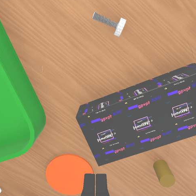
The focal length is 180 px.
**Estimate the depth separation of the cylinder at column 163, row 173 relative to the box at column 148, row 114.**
~4.8 centimetres

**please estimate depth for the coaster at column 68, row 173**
~33.5 centimetres

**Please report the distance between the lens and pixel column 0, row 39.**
~24.5 centimetres

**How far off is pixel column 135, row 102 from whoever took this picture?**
~24.0 centimetres

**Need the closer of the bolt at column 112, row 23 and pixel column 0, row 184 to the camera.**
the bolt at column 112, row 23

